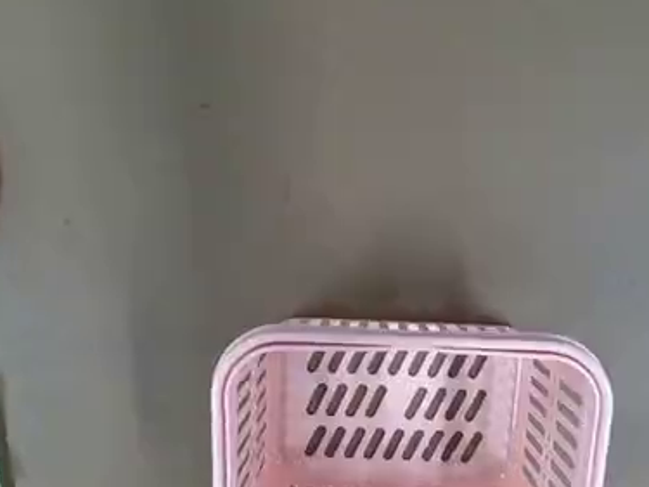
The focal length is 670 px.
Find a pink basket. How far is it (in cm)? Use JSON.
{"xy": [390, 456], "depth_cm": 63.0}
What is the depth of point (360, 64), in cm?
54.9
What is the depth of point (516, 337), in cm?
44.9
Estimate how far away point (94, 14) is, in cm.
54.6
